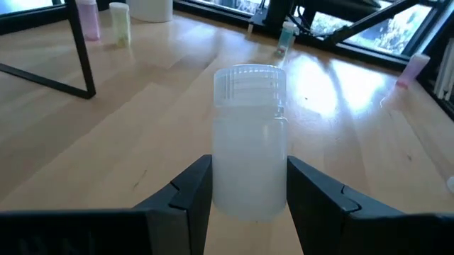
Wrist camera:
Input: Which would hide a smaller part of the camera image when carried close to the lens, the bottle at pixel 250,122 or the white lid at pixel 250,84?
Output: the white lid
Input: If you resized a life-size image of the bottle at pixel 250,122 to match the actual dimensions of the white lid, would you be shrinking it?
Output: yes
